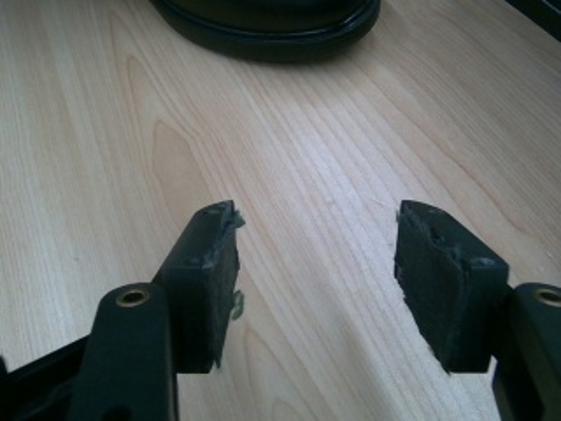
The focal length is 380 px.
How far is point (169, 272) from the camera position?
6.9cm

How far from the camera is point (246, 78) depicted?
0.735 feet

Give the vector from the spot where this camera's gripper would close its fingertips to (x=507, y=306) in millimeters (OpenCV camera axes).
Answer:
(32, 11, -42)

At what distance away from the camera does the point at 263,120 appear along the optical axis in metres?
0.210

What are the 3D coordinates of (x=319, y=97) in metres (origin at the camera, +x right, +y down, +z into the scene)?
(0.022, -0.063, 0.212)

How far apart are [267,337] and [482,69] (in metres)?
0.181

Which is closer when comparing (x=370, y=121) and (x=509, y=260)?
(x=509, y=260)

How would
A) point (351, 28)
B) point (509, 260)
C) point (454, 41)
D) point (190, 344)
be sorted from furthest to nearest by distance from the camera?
point (454, 41)
point (351, 28)
point (509, 260)
point (190, 344)

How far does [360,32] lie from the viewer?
19.9 centimetres

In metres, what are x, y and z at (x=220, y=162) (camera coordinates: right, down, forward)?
(-0.032, -0.026, 0.203)

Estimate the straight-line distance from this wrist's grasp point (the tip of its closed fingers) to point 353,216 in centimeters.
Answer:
7.3

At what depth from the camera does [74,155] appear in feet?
0.714

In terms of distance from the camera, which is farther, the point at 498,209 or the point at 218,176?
the point at 218,176

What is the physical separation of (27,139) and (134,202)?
88 millimetres

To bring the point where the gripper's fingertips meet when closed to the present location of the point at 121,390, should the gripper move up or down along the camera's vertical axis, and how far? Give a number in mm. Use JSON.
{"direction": "down", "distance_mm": 17}

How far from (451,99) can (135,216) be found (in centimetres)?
17.6

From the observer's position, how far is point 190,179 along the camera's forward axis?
0.659ft

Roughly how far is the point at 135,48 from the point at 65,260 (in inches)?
5.57

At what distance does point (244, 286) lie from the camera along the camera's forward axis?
0.174 metres

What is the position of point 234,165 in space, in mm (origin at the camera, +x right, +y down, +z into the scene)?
(-24, -24, 201)

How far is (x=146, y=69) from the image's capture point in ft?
0.779

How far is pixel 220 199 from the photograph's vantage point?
194 mm

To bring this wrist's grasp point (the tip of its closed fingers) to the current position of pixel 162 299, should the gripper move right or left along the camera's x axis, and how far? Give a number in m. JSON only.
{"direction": "left", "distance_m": 0.031}

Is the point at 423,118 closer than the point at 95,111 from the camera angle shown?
Yes

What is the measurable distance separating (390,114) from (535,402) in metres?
0.164

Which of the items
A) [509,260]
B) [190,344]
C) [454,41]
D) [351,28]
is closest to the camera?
[190,344]

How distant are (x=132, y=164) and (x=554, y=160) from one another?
215 millimetres
